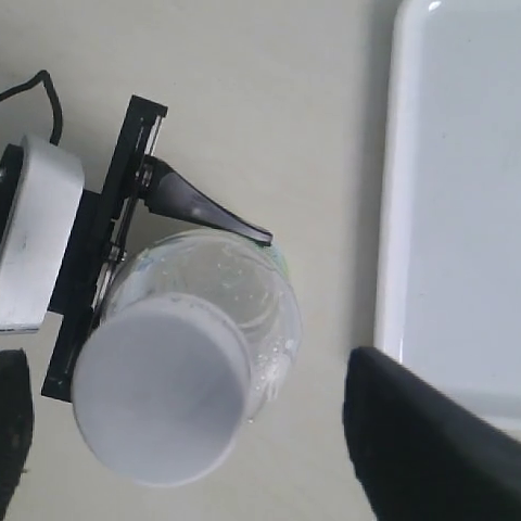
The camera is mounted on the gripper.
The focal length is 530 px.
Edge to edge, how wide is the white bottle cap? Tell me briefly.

Close to 1.5 inches.

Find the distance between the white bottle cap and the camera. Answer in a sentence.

The white bottle cap sits about 4.5 inches away.

